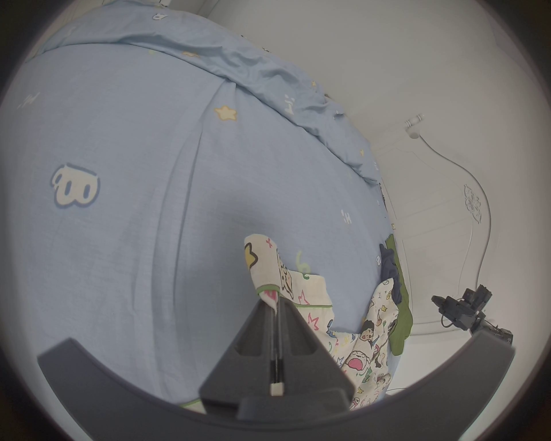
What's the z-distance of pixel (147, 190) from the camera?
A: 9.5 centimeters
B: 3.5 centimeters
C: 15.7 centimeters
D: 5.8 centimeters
A: 9.5 centimeters
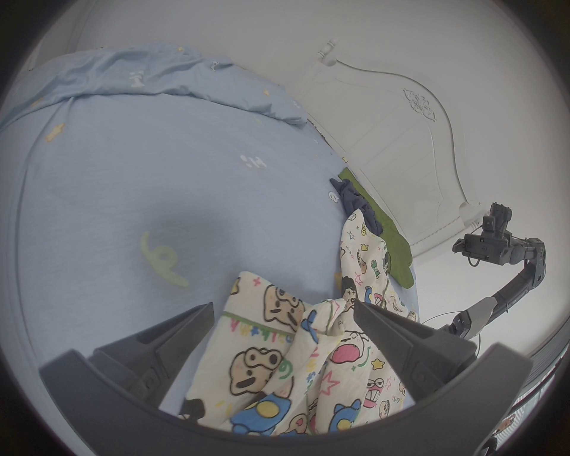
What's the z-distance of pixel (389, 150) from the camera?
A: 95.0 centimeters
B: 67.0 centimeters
B: 67.0 centimeters
